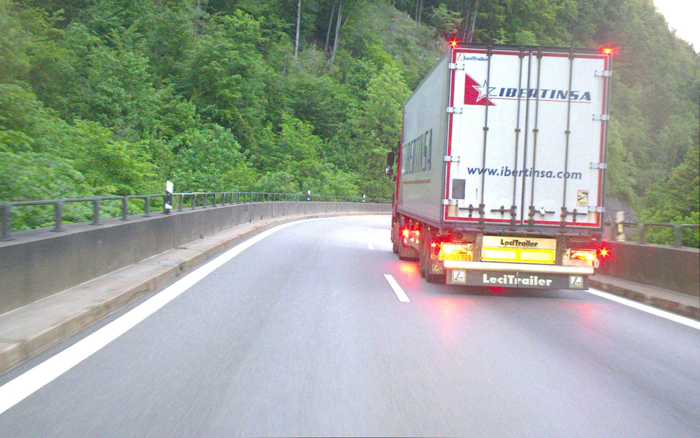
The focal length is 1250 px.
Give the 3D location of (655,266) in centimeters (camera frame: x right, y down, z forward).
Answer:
(553, 93, 2244)

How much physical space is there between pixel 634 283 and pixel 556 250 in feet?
18.9

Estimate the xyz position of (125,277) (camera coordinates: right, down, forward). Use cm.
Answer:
(-325, 91, 1823)

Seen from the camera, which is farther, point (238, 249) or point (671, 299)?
point (238, 249)

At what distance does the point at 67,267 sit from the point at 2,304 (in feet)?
9.20

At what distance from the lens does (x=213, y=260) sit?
976 inches

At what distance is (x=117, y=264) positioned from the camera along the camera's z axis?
18.2 m

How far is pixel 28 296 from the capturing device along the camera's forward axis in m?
13.2

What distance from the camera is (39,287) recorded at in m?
13.6

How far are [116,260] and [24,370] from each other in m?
7.80

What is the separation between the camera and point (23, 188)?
78.5ft

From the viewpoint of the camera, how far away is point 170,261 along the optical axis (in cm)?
2233

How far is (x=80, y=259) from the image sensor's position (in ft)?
51.4

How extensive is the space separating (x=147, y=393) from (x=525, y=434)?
308 cm

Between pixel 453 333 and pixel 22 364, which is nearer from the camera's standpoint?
pixel 22 364

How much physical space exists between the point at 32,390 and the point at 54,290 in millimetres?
4938

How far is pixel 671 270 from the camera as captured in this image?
21253 mm

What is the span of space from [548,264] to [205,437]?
11.7 m

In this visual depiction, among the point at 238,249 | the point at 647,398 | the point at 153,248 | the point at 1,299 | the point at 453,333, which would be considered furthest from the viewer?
the point at 238,249

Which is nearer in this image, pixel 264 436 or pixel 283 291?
pixel 264 436

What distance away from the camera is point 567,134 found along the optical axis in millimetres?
18625

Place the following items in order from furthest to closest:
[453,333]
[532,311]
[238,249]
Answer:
[238,249]
[532,311]
[453,333]

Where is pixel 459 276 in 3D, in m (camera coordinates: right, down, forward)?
(1.89, 1.05, 21.21)
